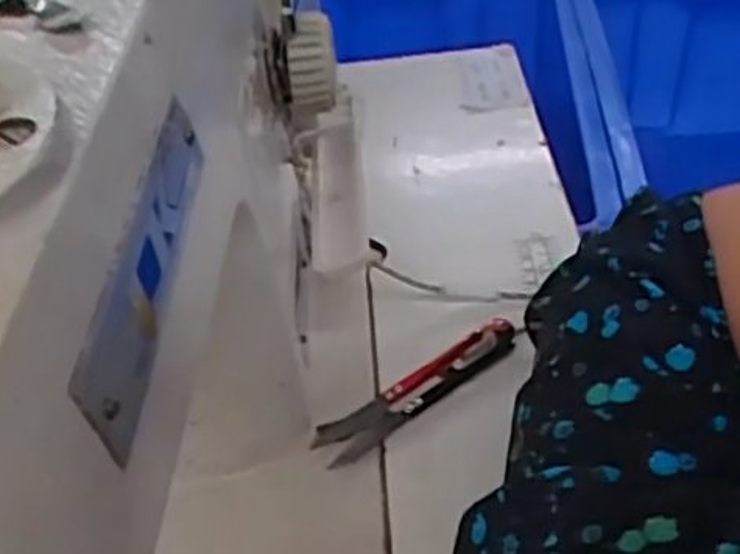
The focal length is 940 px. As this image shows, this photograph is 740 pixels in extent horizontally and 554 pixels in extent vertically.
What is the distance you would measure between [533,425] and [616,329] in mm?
46

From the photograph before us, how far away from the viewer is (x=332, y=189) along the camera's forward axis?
0.425 m

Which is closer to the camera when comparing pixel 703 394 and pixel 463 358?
pixel 703 394

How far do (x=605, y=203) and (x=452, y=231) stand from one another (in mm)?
135

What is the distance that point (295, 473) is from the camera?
0.394 metres

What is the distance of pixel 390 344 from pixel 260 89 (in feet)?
0.516

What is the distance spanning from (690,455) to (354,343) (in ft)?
0.672

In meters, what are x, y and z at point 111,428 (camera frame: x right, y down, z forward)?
(-0.048, 0.028, 0.176)

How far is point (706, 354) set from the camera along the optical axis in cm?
32.7

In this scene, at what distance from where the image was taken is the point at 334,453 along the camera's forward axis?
15.75 inches

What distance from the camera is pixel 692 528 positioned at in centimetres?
27.4

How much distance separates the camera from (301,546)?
373 mm

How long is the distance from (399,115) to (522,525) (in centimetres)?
39.6

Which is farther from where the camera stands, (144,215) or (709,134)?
(709,134)

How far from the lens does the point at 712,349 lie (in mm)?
330

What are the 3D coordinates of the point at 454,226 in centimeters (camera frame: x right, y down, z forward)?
(7.4, -4.5, 83.1)

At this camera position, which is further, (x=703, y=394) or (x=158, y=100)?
(x=703, y=394)

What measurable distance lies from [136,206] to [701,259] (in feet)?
0.723

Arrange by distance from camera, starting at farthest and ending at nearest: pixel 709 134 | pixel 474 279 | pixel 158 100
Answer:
pixel 709 134
pixel 474 279
pixel 158 100

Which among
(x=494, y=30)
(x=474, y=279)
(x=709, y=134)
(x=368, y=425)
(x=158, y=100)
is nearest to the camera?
(x=158, y=100)

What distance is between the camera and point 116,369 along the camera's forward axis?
0.186 meters

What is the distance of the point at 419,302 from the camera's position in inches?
18.51

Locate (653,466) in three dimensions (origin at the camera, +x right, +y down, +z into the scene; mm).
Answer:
(91, 61, 301)
